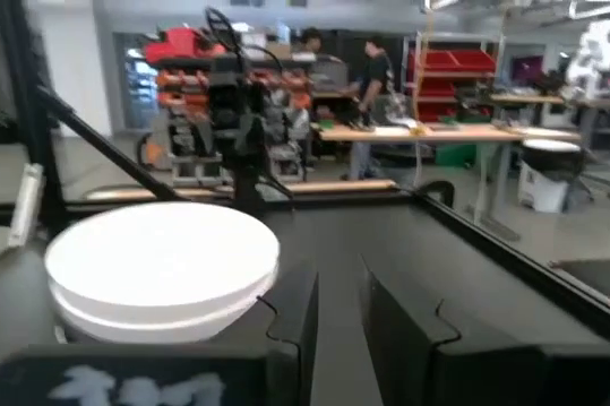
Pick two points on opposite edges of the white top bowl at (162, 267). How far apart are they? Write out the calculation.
Real span ≈ 13.7 cm
Opposite edges: (48, 272), (276, 272)
Apparent span = 276 − 48 = 228 px
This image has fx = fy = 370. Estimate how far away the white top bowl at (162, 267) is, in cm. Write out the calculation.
Depth = focal length × real span ÷ apparent span = 370 × 13.7 ÷ 228 = 22.2 cm
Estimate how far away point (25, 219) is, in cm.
58.2
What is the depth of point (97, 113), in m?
4.241
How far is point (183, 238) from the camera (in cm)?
27.6
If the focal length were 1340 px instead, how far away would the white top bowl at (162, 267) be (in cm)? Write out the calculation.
Depth = focal length × real span ÷ apparent span = 1340 × 13.7 ÷ 228 = 80.5 cm
